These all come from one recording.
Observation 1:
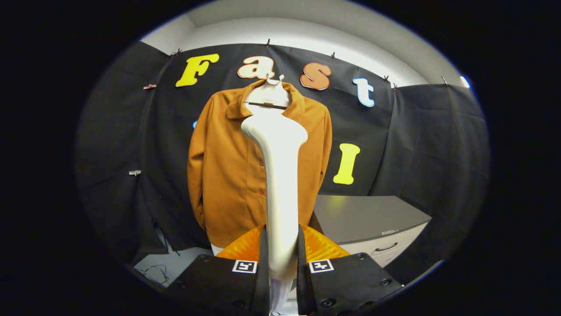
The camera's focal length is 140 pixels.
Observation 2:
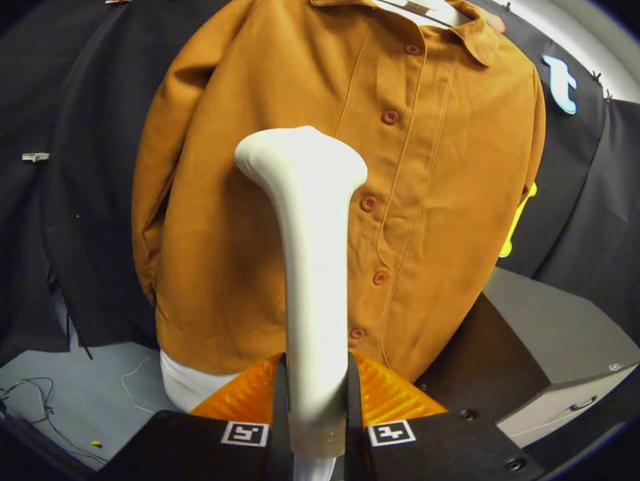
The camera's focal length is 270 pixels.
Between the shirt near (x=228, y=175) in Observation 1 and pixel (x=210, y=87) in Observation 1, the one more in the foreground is the shirt near (x=228, y=175) in Observation 1.
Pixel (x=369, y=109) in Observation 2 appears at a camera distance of 22.1 cm.
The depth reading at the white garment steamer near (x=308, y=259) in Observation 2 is 12.8 cm.
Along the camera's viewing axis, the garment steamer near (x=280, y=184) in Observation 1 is 12.5 cm out.
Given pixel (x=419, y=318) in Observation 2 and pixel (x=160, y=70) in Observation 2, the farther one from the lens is pixel (x=160, y=70) in Observation 2.
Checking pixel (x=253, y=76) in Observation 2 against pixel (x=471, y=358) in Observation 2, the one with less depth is pixel (x=253, y=76) in Observation 2.
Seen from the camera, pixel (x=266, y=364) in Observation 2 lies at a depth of 12.0 cm.
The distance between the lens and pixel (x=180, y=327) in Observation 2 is 25.6 cm.
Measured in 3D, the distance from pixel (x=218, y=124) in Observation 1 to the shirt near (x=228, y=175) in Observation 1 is 17.1 cm.
